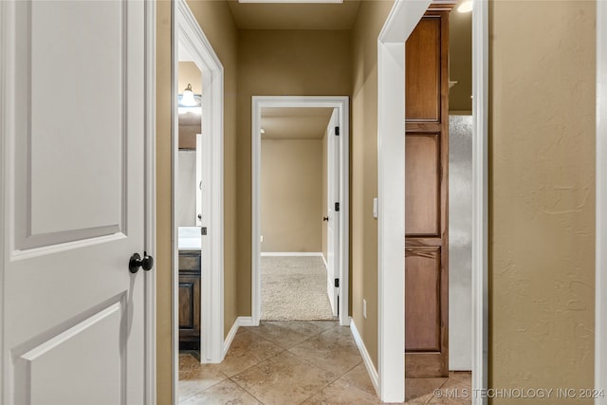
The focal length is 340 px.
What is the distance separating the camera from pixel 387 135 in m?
1.99

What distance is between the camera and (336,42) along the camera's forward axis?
10.6 feet

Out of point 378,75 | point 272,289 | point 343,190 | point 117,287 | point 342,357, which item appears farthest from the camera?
point 272,289

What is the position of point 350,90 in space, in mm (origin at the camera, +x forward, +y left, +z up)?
(3186, -439, 1046)

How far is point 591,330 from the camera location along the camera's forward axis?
63 centimetres

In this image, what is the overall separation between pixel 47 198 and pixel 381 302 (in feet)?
5.57

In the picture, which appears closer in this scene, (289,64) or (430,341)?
(430,341)

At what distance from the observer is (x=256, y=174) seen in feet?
10.4

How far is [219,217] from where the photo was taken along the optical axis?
2.46 m

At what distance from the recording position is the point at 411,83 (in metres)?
2.26

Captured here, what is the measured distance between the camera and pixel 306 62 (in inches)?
126

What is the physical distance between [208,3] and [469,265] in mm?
2455

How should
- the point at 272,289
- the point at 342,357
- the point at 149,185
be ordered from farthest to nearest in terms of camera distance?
the point at 272,289, the point at 342,357, the point at 149,185

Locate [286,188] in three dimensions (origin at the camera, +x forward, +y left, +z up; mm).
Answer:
(7164, 349, 299)

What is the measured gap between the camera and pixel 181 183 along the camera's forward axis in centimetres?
316

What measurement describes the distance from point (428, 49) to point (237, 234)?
6.94 ft

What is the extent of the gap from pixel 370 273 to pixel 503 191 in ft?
5.21

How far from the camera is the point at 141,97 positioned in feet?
4.08

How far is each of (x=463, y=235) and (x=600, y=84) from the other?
1.88 meters

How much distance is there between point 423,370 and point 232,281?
1.63 meters

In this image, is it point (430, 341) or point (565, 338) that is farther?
point (430, 341)

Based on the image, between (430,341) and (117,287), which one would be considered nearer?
(117,287)

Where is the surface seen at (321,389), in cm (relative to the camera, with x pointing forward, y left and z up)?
(213, -12, -117)
